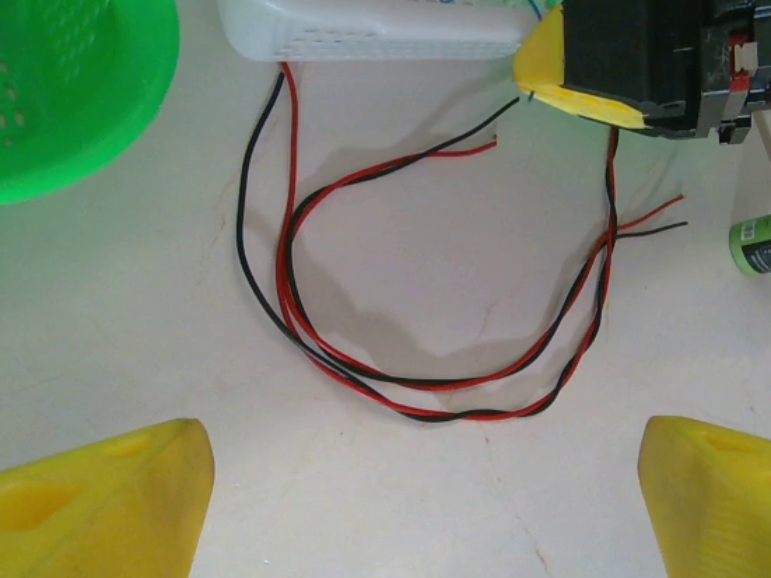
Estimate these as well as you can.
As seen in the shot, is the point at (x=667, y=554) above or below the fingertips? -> below
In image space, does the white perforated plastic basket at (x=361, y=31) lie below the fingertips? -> no
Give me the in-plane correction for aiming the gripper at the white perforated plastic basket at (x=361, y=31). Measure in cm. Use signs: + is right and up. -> [-2.4, 5.3]
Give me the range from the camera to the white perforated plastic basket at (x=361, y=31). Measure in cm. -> 21.5
